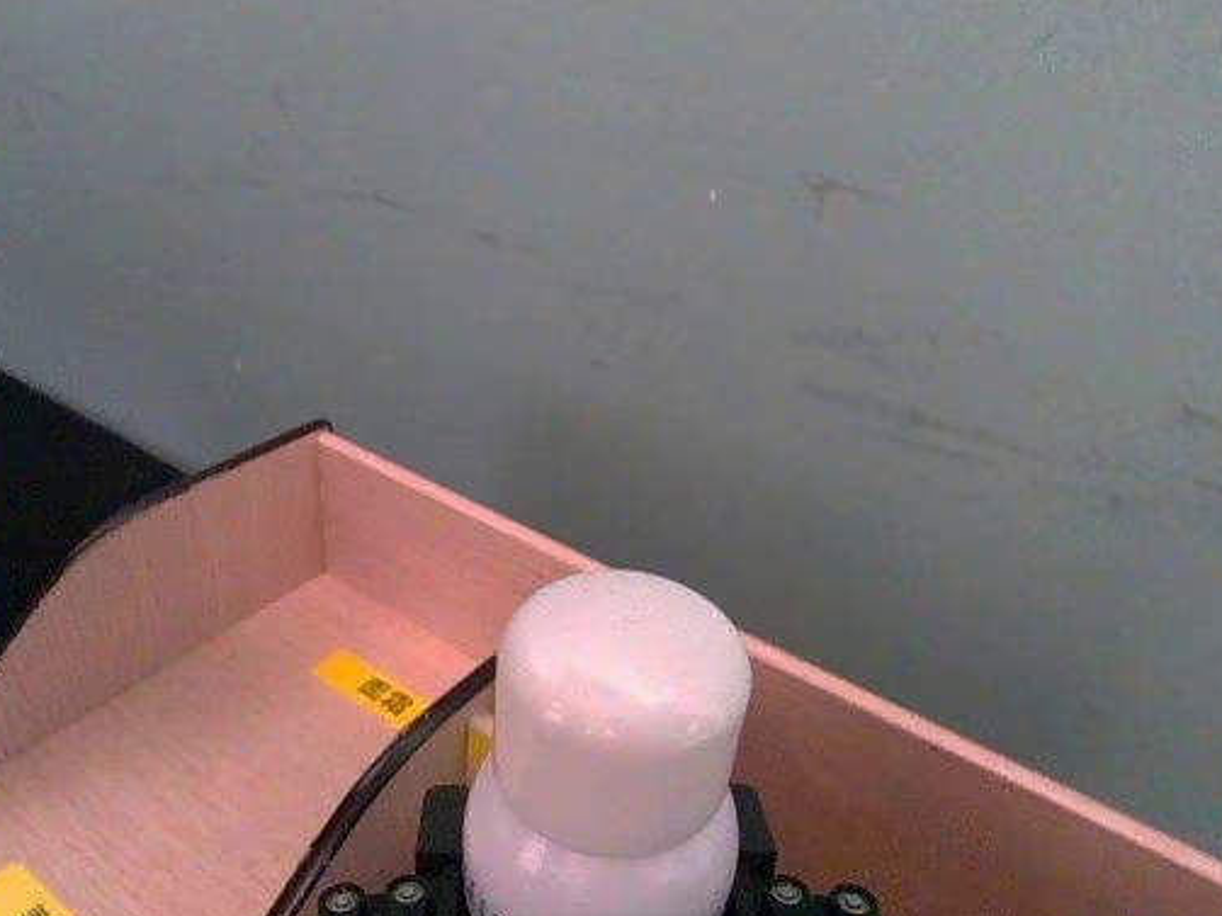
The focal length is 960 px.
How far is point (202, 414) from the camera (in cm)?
51.1
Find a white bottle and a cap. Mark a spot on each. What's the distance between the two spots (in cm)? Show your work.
White bottle: at (603, 846), depth ≈ 12.6 cm
Cap: at (625, 671), depth ≈ 12.0 cm
Gap in the image plane ≈ 2.4 cm
Depth gap = 12.6 − 12.0 = 0.6 cm
Straight-line distance = √(gap in the image plane² + depth gap²) = √(2.4² + 0.6²) = 2.5 cm
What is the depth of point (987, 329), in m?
0.26
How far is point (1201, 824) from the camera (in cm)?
28.5
